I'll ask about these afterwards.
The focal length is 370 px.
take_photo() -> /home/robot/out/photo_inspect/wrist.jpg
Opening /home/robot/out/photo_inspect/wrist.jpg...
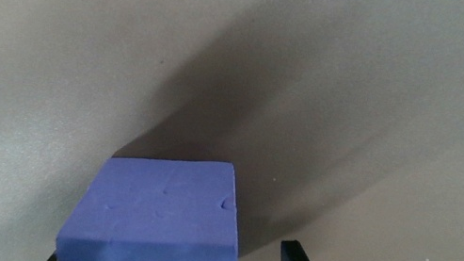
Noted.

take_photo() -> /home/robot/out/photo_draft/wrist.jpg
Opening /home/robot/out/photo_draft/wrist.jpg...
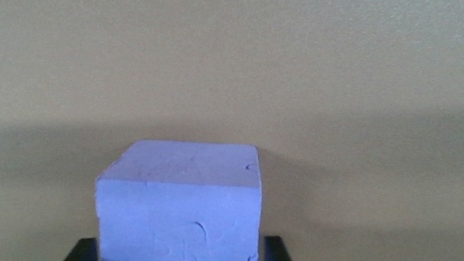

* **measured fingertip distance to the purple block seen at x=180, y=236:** 3.8 cm
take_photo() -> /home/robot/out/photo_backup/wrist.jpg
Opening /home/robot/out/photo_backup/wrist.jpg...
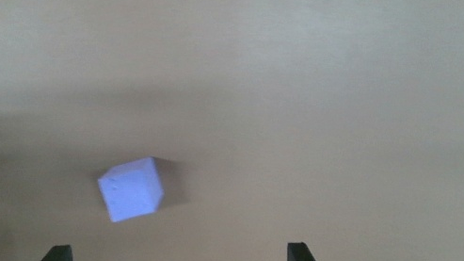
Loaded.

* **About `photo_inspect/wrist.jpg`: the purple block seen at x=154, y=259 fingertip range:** 4.6 cm
